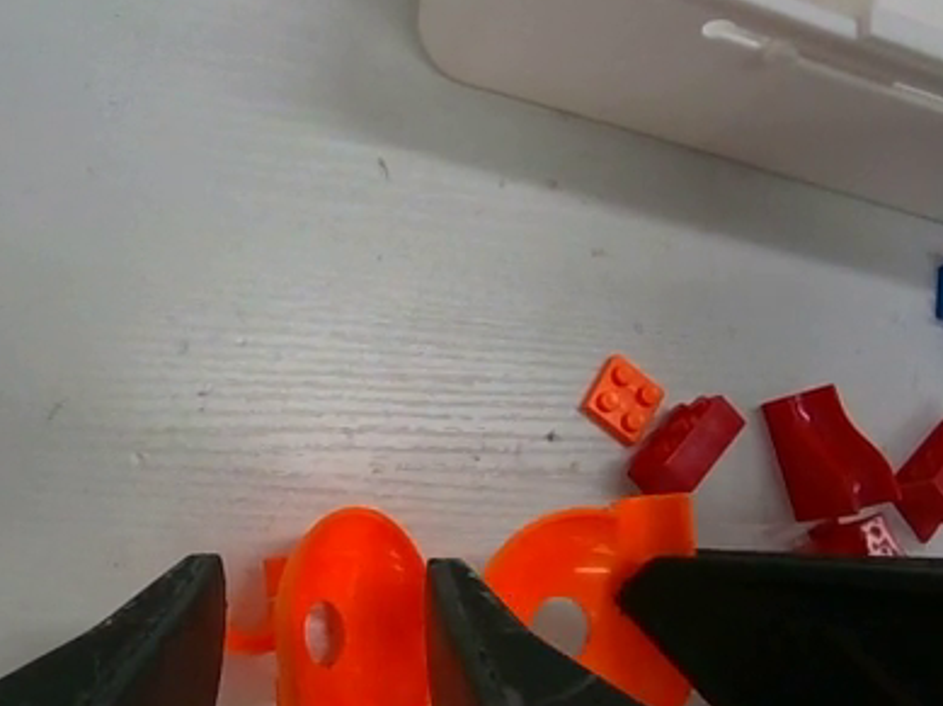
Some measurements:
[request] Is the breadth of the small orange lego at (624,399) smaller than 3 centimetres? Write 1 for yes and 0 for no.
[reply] 1
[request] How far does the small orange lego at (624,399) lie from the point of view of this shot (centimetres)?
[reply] about 22.7 centimetres
